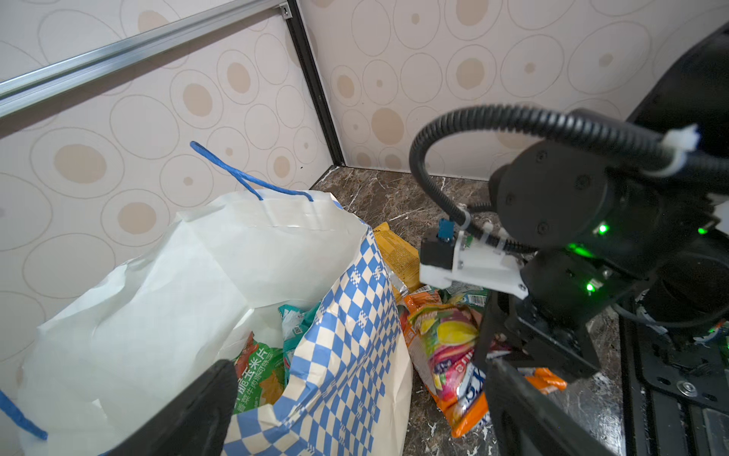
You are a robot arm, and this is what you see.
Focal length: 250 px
How much more forward travel do the fingers need to be level with the green snack packet at <297, 322>? A rough figure will do. Say it as you would aloud.
Answer: twenty-three centimetres
Do you need to move left to be aligned with the green snack packet at <297, 322>?
Answer: yep
